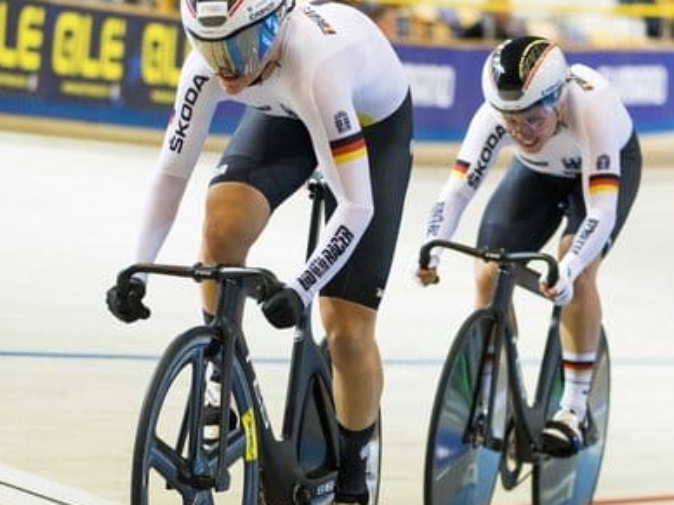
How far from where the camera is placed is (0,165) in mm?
19047

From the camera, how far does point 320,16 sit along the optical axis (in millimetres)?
7288

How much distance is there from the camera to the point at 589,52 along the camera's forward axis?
94.3 ft

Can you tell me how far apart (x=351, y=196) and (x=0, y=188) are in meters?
11.0

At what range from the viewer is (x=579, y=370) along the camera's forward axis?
9.42m

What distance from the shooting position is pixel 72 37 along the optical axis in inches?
868

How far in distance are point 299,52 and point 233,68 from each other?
0.40 m

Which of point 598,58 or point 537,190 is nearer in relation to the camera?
point 537,190

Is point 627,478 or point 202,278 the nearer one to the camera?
point 202,278

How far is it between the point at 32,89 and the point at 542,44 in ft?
43.2

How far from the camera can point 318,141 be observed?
6929 mm

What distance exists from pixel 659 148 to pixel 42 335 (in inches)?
688

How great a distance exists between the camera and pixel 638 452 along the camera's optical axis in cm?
1167

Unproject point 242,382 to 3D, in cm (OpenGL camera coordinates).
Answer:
(-17, -24, -658)

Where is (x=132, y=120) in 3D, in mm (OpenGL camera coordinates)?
(-1305, 844, -22816)

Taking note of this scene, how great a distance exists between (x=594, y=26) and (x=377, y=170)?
23.8 meters

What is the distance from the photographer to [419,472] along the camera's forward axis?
33.5ft

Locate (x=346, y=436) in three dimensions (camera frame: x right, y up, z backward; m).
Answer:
(0.02, -0.39, -7.64)

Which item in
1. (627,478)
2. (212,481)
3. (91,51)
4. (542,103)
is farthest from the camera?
(91,51)

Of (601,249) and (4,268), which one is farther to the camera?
(4,268)

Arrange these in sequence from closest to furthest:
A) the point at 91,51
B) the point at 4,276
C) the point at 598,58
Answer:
the point at 4,276 → the point at 91,51 → the point at 598,58

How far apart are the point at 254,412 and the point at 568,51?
72.5 feet

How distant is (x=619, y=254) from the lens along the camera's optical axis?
65.2ft
